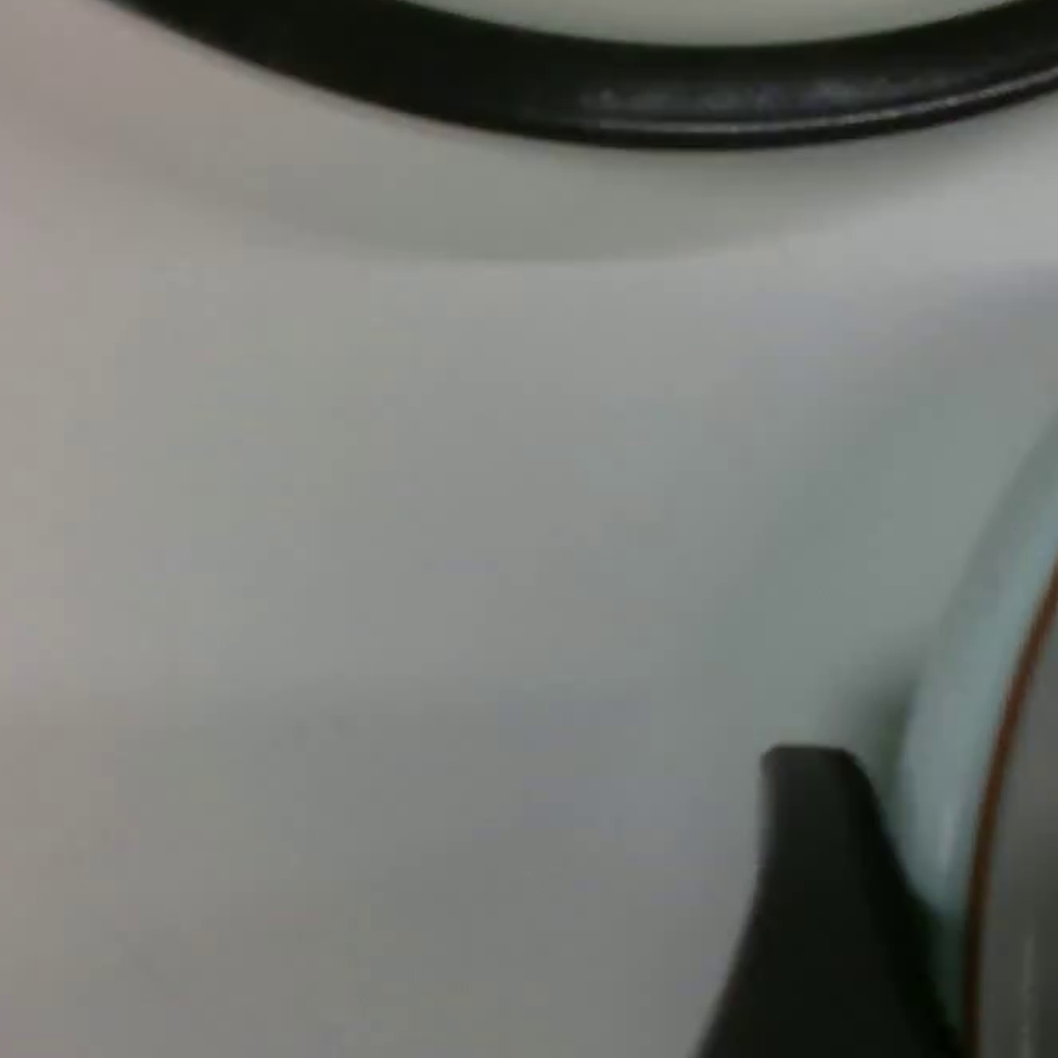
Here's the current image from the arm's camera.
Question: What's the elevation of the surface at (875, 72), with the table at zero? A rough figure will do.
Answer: 17 millimeters.

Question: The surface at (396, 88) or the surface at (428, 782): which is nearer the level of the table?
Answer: The surface at (428, 782).

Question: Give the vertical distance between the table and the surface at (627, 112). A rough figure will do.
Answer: 20 millimeters.

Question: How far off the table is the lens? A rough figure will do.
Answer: 130 millimeters.

